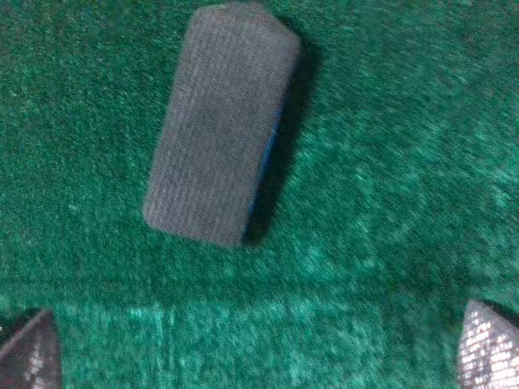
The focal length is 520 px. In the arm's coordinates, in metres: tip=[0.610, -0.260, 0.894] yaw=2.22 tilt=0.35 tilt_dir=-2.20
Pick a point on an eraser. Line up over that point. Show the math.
Eraser: at (239, 55)
Where the gripper would land: (281, 247)
Error right in the picture ≈ -0.021 m
Error up in the picture ≈ 0.099 m
Picture right, in the arm's axes = (cos(yaw), sin(yaw)) = (cos(2.22), sin(2.22)) = (-0.605, 0.797)
Picture up, in the arm's axes = (-sin(yaw), cos(yaw)) = (-0.797, -0.605)
Move = error right · picture right + error up · picture up = -0.021 · (-0.605, 0.797) + 0.099 · (-0.797, -0.605) = (-0.066, -0.077) m
Target = tip + move = (0.610, -0.260) + (-0.066, -0.077) = (0.544, -0.337) m
Length of the move = √((-0.066)² + (-0.077)²) = 0.101 m
Lined up to begin with (within 0.02 m)? 0.101 ≥ 0.02, so no
